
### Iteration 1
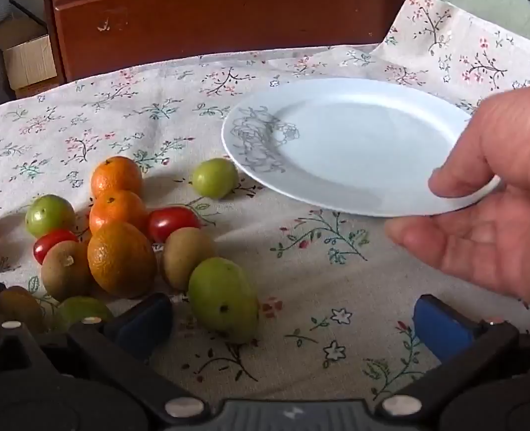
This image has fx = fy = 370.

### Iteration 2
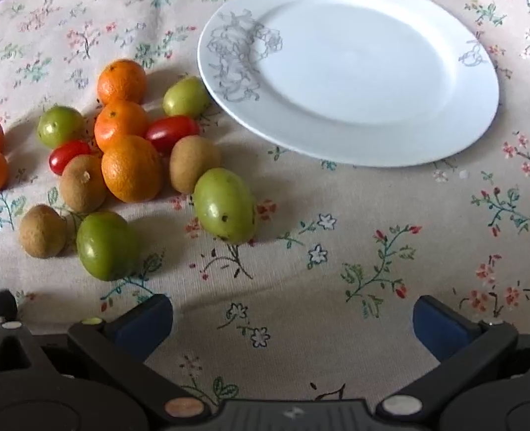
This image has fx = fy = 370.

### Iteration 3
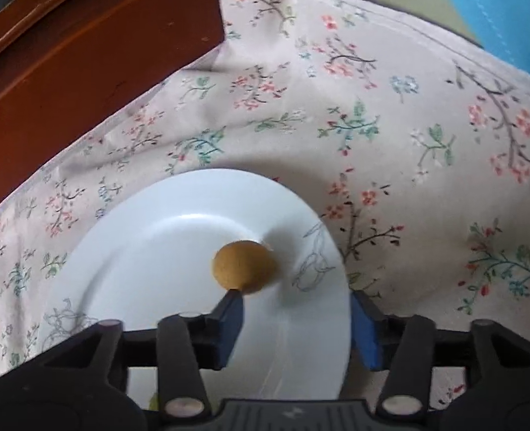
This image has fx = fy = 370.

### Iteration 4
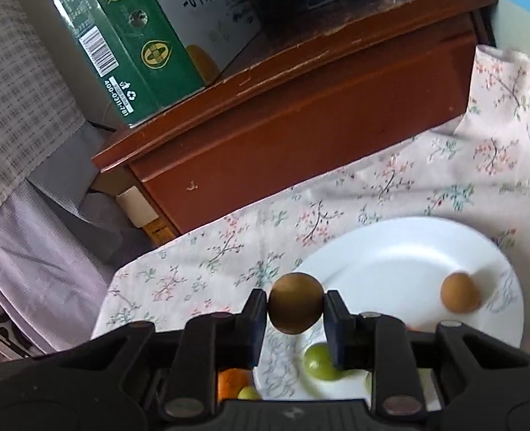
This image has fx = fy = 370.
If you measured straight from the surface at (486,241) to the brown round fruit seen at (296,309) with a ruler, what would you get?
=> 191 mm
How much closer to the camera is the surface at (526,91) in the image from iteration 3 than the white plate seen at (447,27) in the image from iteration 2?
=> 135 mm
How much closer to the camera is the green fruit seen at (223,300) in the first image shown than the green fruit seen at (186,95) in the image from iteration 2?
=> 65 mm
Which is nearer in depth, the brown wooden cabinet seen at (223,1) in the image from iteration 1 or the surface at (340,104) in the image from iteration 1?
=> the surface at (340,104) in the image from iteration 1
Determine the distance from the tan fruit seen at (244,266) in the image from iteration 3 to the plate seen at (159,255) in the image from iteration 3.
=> 77 mm
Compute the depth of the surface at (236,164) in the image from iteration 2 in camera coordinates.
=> 199 mm
